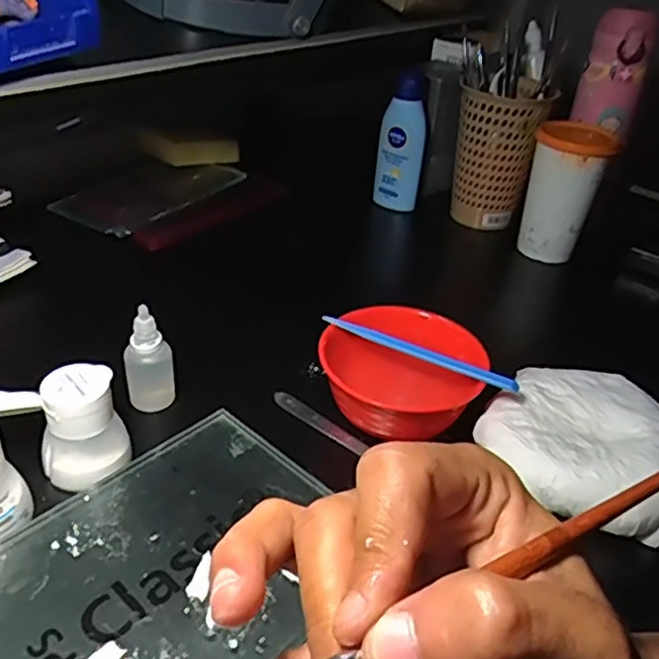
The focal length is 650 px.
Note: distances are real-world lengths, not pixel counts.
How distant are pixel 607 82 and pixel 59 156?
555 mm

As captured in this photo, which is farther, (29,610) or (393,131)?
(393,131)

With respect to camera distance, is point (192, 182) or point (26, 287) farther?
point (192, 182)

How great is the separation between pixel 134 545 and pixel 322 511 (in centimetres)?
19.9

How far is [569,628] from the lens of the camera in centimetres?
14.4

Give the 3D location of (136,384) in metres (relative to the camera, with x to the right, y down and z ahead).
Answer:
(-0.130, 0.037, 0.436)

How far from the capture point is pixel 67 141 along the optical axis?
0.658 metres

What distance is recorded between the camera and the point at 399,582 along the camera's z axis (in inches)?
6.13

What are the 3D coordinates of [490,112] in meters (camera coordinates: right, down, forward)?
(0.159, -0.215, 0.639)

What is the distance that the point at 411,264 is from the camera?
0.777m

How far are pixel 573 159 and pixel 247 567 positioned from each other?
53.6cm

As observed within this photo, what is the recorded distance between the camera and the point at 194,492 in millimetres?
380

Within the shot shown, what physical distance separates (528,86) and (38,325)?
1.807ft

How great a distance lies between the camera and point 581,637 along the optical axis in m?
0.144

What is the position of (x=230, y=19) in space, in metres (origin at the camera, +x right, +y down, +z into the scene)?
(-0.091, -0.285, 0.594)

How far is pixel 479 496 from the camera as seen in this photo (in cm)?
18.7

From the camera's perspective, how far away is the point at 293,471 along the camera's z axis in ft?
1.310

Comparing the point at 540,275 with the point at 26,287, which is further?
the point at 540,275

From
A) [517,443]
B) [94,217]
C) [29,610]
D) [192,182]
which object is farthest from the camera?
[192,182]

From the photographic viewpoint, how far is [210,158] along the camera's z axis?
2.567ft

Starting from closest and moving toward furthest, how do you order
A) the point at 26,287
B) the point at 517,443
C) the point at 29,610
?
the point at 29,610, the point at 517,443, the point at 26,287

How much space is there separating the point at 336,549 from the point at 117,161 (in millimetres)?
640

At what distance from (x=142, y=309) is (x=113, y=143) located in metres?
0.370
